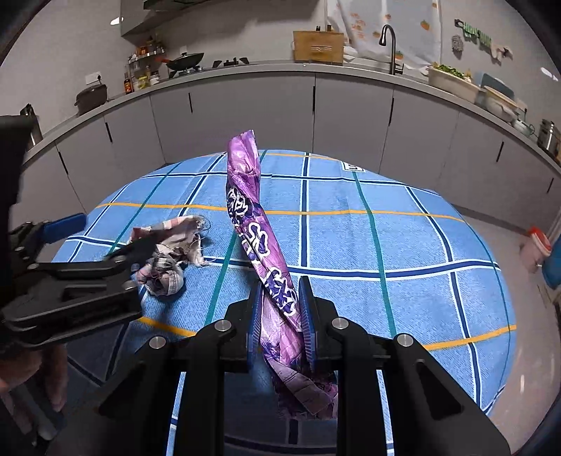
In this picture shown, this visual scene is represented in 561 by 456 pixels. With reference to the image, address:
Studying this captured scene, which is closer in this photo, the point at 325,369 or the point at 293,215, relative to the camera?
the point at 325,369

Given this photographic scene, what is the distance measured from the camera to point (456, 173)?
0.976m

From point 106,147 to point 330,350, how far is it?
1.615 m

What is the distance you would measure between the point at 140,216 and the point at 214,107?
1.245 m

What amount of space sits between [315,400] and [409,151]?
4.350 ft

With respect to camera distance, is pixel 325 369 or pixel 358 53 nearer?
pixel 325 369

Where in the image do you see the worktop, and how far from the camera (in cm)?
(403, 238), 20.9 cm

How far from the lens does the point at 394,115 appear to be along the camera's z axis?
93.3cm

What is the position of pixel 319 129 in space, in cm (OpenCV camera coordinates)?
(24.0, -58.2, 113.9)

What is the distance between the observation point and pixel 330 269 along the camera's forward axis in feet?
0.656

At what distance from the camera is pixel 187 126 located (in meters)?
1.354

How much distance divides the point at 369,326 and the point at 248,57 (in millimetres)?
1939

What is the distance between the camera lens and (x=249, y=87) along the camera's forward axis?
1.064 metres

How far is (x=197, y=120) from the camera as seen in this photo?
1.304 m

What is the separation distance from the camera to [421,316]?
148mm

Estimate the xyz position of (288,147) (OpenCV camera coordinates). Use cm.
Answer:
(6.9, -51.5, 127.7)

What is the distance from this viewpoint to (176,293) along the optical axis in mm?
184
